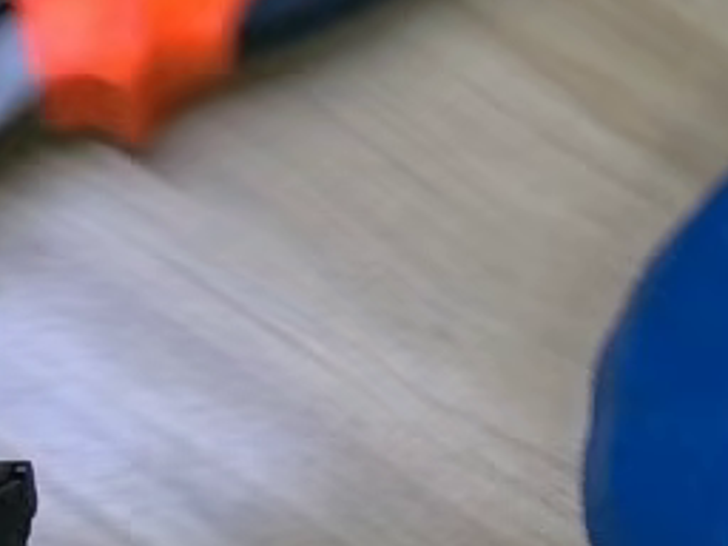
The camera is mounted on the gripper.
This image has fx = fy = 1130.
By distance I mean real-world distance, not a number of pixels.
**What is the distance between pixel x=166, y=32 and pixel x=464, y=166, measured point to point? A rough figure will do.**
~5 cm

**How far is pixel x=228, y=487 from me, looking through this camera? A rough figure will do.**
~15 cm

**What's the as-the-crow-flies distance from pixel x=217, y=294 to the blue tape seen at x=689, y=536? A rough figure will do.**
~7 cm

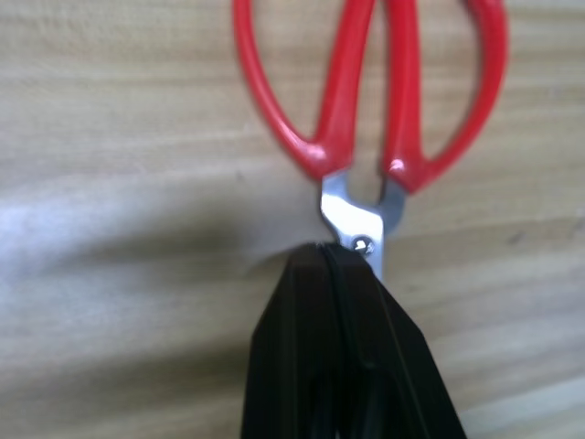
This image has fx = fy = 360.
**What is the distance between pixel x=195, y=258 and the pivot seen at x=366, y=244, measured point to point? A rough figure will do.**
~5 cm

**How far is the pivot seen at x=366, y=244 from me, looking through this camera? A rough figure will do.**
~11 cm

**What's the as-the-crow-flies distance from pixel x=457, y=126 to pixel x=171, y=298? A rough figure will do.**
~10 cm

